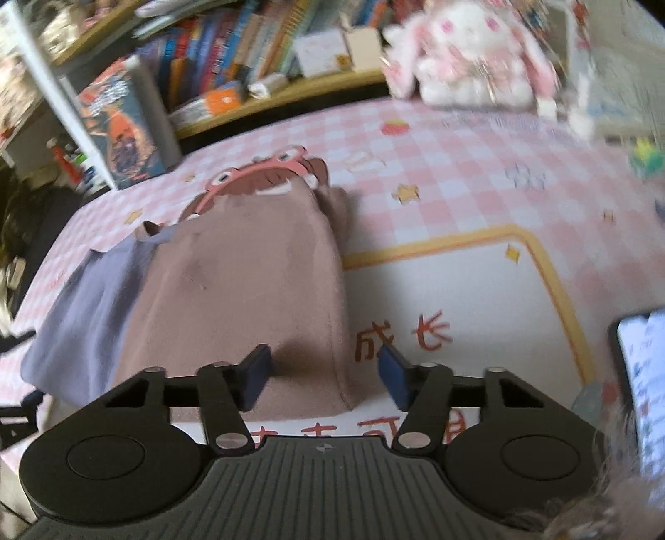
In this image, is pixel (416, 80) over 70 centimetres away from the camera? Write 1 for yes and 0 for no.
0
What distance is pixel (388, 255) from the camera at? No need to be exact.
Pixel (388, 255) sits about 23 centimetres away.
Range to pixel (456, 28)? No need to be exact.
About 26 centimetres from the camera.
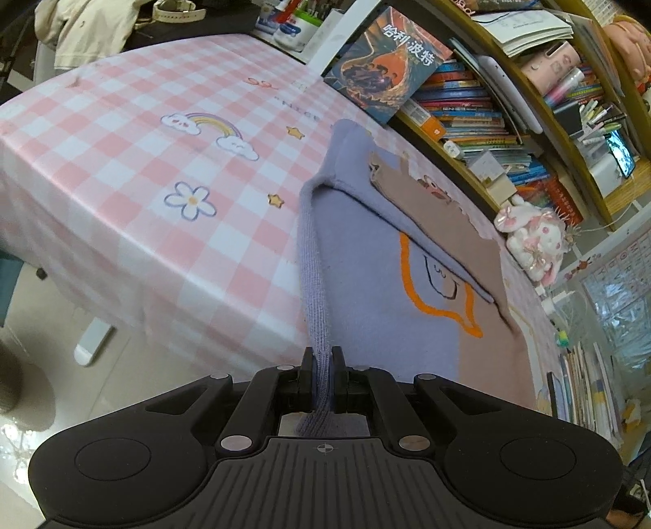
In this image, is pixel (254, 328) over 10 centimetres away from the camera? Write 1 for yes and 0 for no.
1
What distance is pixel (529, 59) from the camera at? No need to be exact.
Pixel (529, 59) sits about 43 centimetres away.
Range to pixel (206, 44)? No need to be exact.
About 36 centimetres from the camera.
